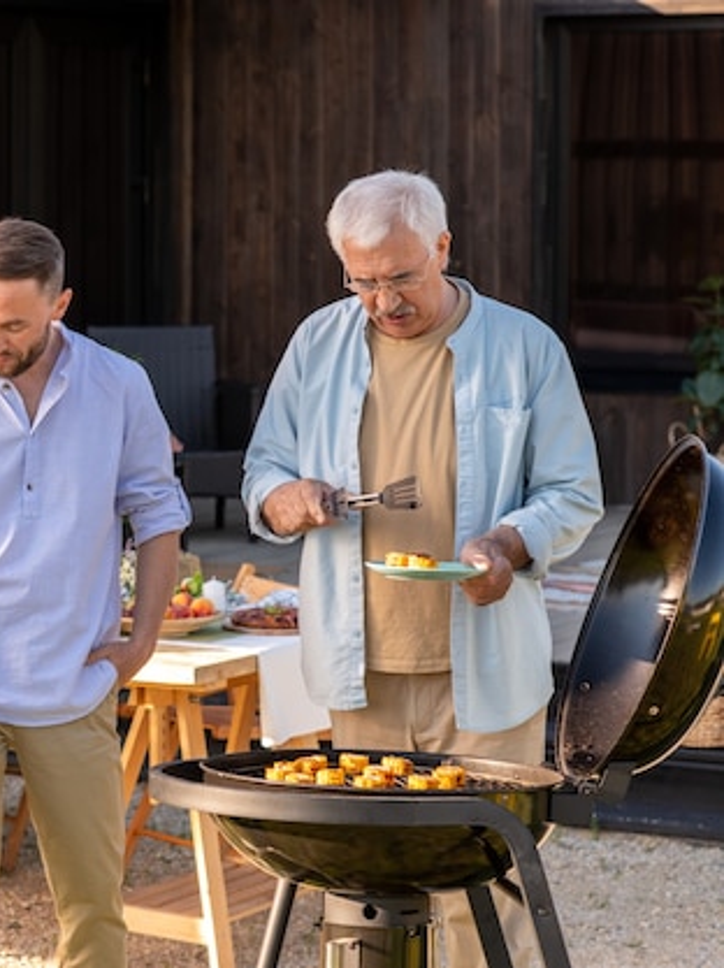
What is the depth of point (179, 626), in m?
8.54
